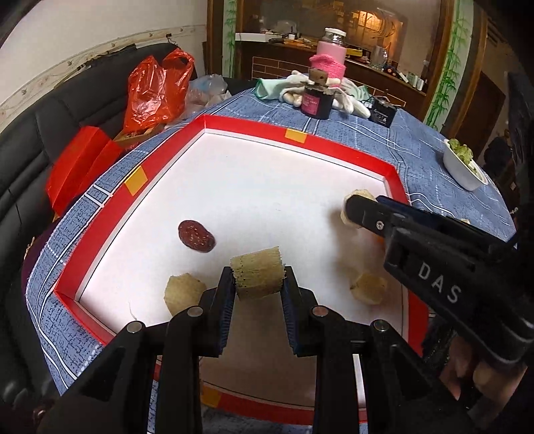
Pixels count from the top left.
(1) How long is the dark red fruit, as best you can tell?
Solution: About 3.0 centimeters
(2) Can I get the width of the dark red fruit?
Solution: About 1.9 centimeters
